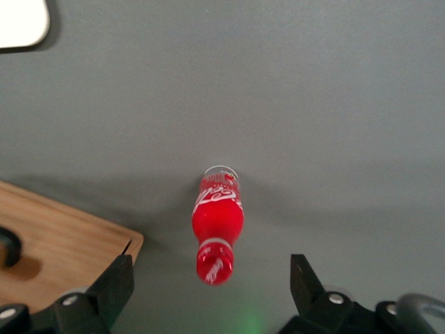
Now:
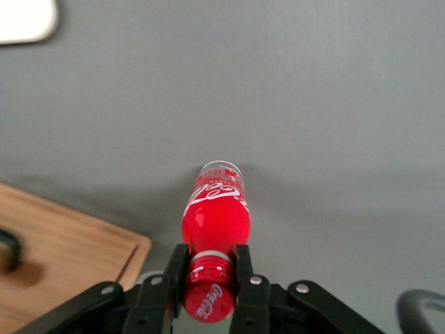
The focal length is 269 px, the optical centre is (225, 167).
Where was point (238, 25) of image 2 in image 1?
[226, 30]
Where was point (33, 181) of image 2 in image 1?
[31, 180]
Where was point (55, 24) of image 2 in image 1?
[47, 29]
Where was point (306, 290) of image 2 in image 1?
on the gripper
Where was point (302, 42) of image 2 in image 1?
[289, 47]
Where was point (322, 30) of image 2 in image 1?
[309, 35]
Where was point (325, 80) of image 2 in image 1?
[312, 83]
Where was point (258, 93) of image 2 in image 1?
[246, 96]
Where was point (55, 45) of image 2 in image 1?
[49, 50]
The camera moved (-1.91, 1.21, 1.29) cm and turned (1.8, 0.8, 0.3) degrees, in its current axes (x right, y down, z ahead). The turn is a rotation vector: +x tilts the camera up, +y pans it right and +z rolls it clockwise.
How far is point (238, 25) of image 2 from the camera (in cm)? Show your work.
In image 1: (226, 30)
Lens distortion: small
Without the rotation = (226, 30) rotated by (-1.8, -0.8, -0.3) degrees = (222, 40)
Parallax in x = 222 - 238 = -16 px
Pixels from centre = 222 - 225 = -3 px
Depth = (focal length · move right - pixels from centre · move ahead) / parallax = (269 · (-1.91) - (-3) · 1.29) / (-16) = (-513.79 - (-3.87)) / (-16) = -509.92 / (-16) = 31.9 cm
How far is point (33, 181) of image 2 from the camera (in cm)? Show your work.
In image 1: (31, 180)
Lens distortion: small
Without the rotation = (31, 180) rotated by (-1.8, -0.8, -0.3) degrees = (25, 190)
Parallax in y = 190 - 181 = 9 px, too small to triangulate
Depth ≈ 35.3 cm
